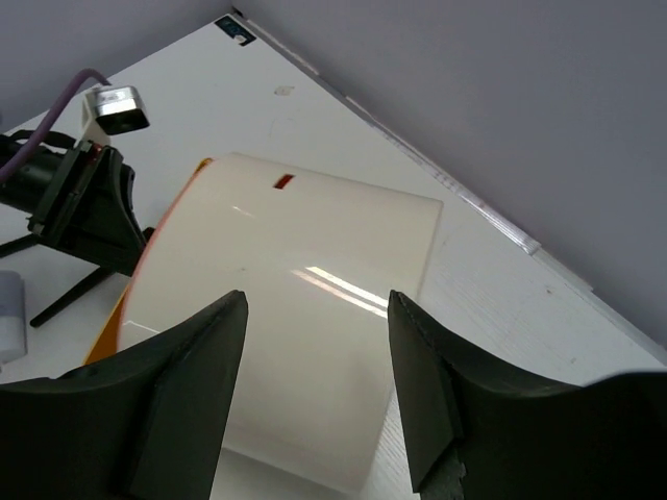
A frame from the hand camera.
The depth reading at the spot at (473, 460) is 6.4 cm.
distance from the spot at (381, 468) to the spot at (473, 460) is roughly 38.8 cm
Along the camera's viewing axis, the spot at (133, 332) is 24.2 cm out.
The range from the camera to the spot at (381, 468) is 40.7 cm.
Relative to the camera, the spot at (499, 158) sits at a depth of 49.1 cm.
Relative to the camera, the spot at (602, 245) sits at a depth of 44.3 cm.
